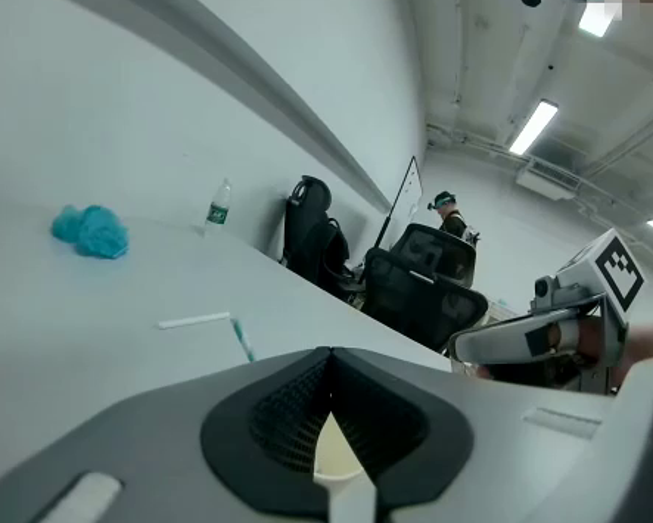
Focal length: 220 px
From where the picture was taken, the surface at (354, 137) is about 1.57 metres away.
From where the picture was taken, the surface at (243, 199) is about 1.16 metres away.
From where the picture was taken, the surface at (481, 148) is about 3.21 metres away.
